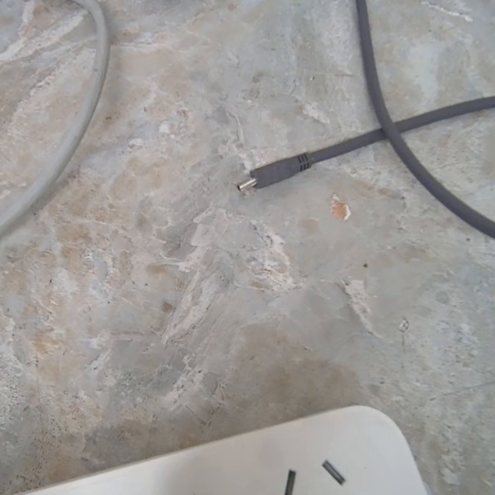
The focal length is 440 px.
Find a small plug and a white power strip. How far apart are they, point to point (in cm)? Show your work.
Small plug: at (287, 167), depth ~ 19.7 cm
White power strip: at (343, 451), depth ~ 13.6 cm
Offset in the image plane ~ 9.7 cm
Depth offset = 19.7 - 13.6 = 6.1 cm
Straight-line distance = sqrt(offset in the image plane**2 + depth offset**2) = sqrt(9.7**2 + 6.1**2) = 11.5 cm
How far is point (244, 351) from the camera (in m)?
0.18
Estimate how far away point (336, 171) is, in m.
0.20
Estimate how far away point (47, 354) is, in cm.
18.7
